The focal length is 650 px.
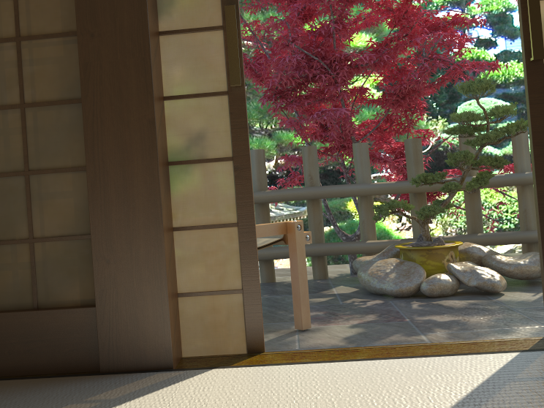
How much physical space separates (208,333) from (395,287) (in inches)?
70.7

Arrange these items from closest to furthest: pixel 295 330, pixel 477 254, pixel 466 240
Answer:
pixel 295 330 < pixel 477 254 < pixel 466 240

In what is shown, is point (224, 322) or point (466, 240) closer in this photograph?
point (224, 322)

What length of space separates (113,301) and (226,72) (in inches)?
37.1

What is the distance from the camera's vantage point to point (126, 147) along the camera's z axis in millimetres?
2245

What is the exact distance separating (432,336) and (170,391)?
140 cm

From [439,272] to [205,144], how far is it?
2333 millimetres

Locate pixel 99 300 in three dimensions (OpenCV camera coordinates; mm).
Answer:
(-606, 340, 2258)

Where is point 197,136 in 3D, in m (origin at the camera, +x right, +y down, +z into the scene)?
(-0.28, -0.26, 2.44)

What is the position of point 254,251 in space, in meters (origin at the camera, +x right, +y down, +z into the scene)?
(-0.07, 0.18, 2.44)

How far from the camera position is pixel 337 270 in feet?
20.6

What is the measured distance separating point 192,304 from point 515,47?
7249 mm

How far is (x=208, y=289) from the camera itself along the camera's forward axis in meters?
2.46

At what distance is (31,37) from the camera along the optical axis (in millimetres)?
2330

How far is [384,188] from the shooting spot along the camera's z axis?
16.1ft

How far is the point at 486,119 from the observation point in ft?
13.9

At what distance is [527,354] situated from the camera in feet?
7.08

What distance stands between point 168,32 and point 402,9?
3904 millimetres

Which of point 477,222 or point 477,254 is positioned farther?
point 477,222

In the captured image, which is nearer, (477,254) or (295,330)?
(295,330)

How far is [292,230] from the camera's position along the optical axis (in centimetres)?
322

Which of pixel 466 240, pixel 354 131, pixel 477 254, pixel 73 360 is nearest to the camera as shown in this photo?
pixel 73 360

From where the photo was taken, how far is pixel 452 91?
336 inches
